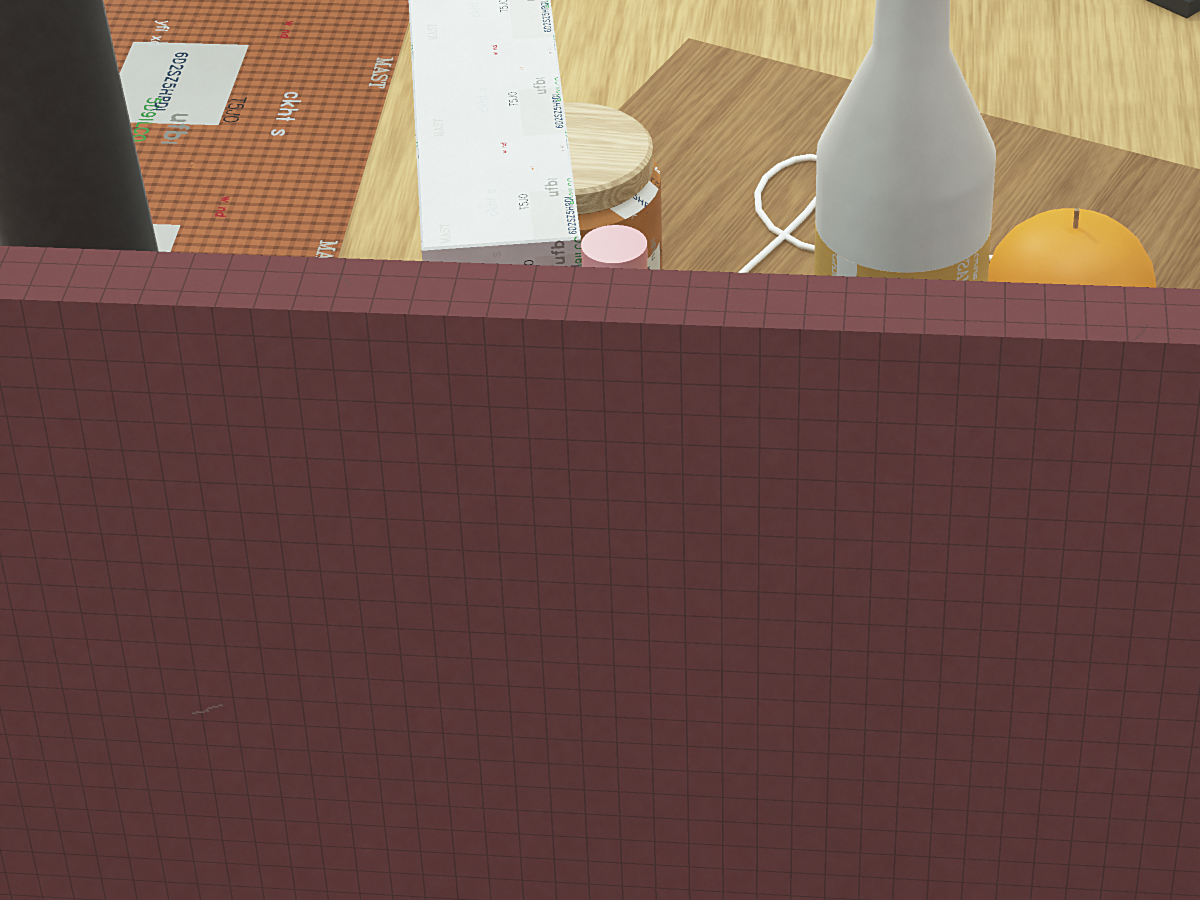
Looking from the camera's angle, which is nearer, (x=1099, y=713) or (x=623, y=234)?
(x=1099, y=713)

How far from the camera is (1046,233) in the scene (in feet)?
4.49

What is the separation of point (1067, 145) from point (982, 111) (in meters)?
0.06

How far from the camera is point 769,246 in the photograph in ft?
4.89

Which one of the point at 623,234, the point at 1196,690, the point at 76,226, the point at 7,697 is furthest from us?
the point at 623,234

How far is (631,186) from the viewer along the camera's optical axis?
1374 mm

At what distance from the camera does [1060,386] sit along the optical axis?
2.036 ft

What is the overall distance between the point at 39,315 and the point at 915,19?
1.983 feet

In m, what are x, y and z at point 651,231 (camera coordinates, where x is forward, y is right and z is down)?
(1.398, 0.025, -0.106)

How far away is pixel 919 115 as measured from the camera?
46.71 inches

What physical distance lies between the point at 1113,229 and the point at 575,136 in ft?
0.86

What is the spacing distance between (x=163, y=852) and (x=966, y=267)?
1.910ft

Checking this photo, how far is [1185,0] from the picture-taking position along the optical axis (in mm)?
1653

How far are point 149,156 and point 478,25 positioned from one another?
1674mm

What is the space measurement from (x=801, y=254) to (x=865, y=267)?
26.8 centimetres

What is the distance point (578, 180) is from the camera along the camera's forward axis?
136.7 cm

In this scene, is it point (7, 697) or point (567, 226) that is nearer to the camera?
point (7, 697)

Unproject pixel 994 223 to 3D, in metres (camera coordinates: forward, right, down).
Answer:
(1.507, 0.206, -0.118)

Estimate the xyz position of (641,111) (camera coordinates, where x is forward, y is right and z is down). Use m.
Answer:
(1.601, 0.023, -0.188)

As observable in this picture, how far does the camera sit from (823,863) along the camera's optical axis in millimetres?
722

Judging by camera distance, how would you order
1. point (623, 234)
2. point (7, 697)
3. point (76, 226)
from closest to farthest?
1. point (7, 697)
2. point (76, 226)
3. point (623, 234)

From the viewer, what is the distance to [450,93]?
1.08 m
